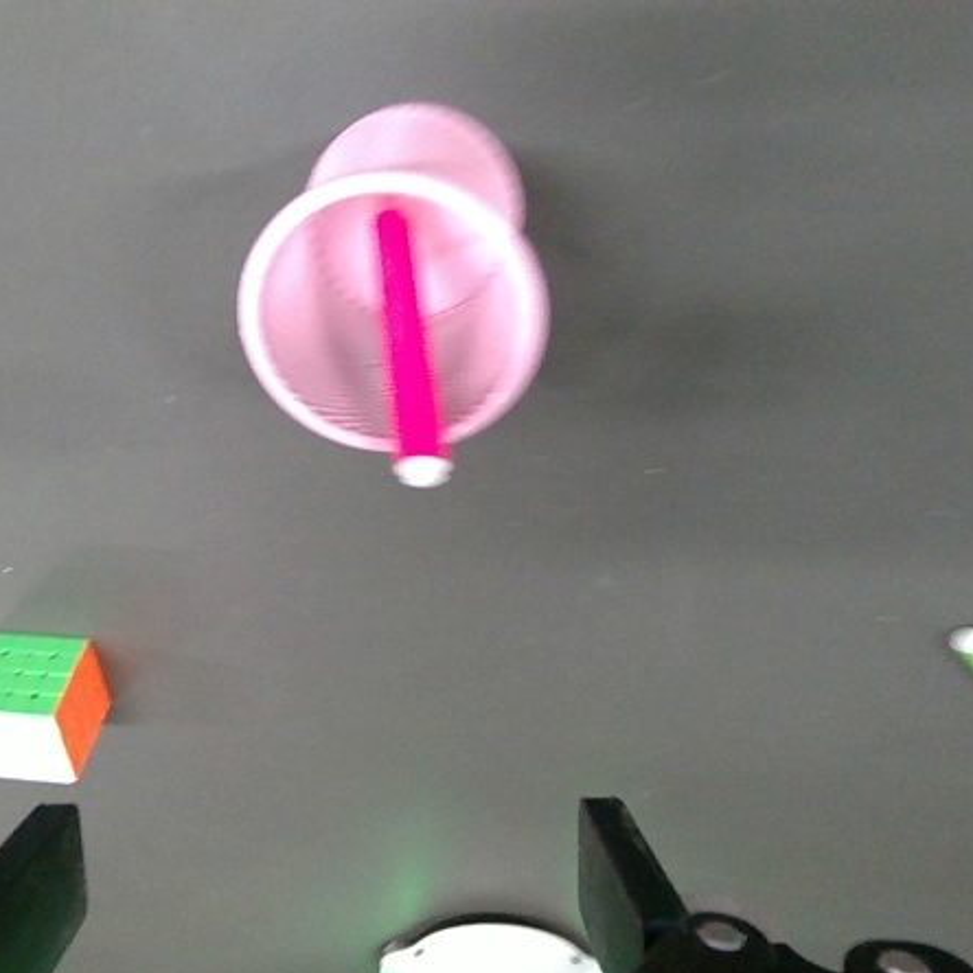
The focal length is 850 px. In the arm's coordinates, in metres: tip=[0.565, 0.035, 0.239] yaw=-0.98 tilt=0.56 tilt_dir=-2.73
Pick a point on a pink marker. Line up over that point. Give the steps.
Pink marker: at (421, 461)
Going straight down, the gripper lands at: (401, 460)
Offset right in the picture ≈ 0.007 m
Offset up in the picture ≈ 0.011 m
Picture right, in the arm's axes = (cos(yaw), sin(yaw)) = (cos(-0.98), sin(-0.98)) = (0.557, -0.830)
Picture up, in the arm's axes = (-sin(yaw), cos(yaw)) = (0.830, 0.557)
Move = offset right × picture right + offset up × picture up = 0.007 × (0.557, -0.830) + 0.011 × (0.830, 0.557) = (0.013, 0.000) m
Target = tip + move = (0.565, 0.035) + (0.013, 0.000) = (0.578, 0.035) m
Length of the move = √(0.013² + 0.000²) = 0.013 m
Lined up already (within 0.02 m)? 0.013 < 0.02, so yes
